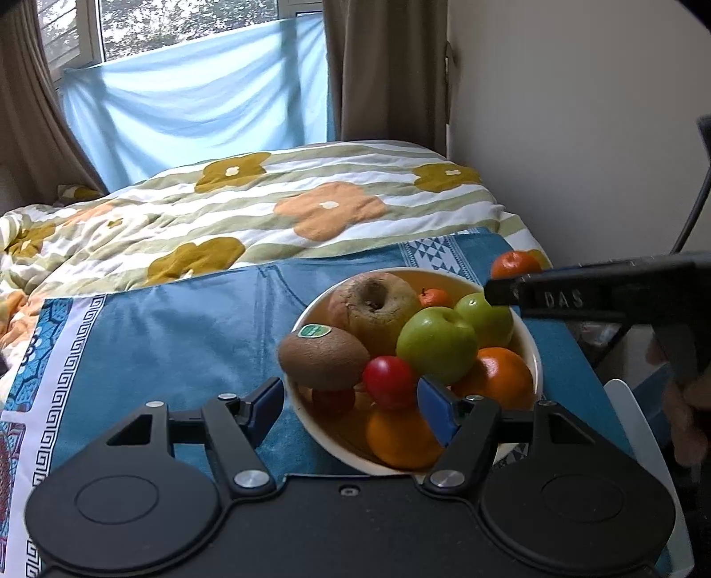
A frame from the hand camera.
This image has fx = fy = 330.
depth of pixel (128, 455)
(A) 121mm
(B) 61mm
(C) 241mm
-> B
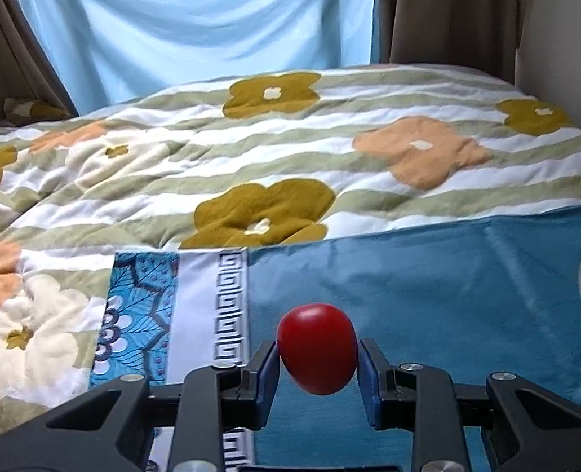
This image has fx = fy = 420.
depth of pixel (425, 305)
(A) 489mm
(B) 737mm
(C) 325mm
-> C
